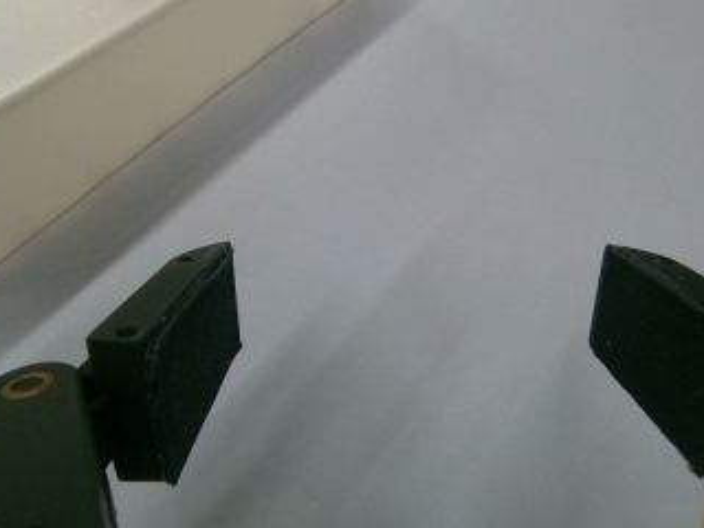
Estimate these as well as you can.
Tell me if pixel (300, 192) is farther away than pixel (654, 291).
Yes.
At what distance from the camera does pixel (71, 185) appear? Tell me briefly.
Seen from the camera, pixel (71, 185) lies at a depth of 0.139 m.
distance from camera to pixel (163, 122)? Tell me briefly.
From the viewpoint of this photo, pixel (163, 122) is 0.156 m away.
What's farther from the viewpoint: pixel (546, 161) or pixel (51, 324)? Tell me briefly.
Measured from the camera, the farther of pixel (546, 161) and pixel (51, 324) is pixel (546, 161).
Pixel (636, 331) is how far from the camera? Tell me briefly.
In camera coordinates, pixel (636, 331) has a depth of 0.085 m.
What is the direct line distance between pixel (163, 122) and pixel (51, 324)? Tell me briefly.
Straight-line distance, pixel (163, 122) to pixel (51, 324): 0.070 m.
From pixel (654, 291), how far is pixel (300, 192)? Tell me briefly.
The vector from pixel (654, 291) to pixel (300, 192) has a length of 0.111 m.
